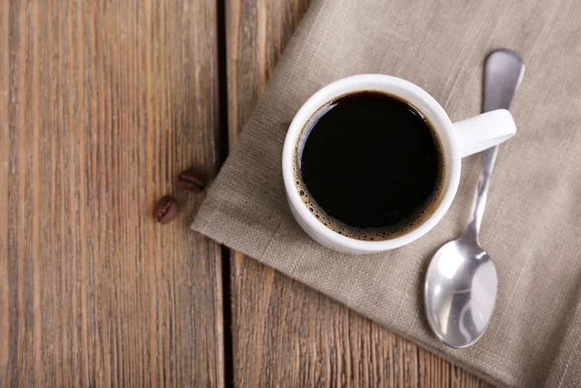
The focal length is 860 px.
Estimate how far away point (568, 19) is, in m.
0.394
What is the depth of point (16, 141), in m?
0.417
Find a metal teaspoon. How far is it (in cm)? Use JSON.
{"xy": [465, 256], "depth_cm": 39.0}
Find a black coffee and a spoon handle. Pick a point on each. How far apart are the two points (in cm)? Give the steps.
Black coffee: pixel (369, 165), depth ~ 36.9 cm
Spoon handle: pixel (493, 100), depth ~ 39.1 cm
Offset in the image plane ~ 6.5 cm
Depth offset = 39.1 - 36.9 = 2.2 cm
Straight-line distance = sqrt(offset in the image plane**2 + depth offset**2) = sqrt(6.5**2 + 2.2**2) = 6.9 cm
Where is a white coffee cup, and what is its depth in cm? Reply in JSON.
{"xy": [445, 130], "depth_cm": 35.0}
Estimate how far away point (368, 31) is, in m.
0.397
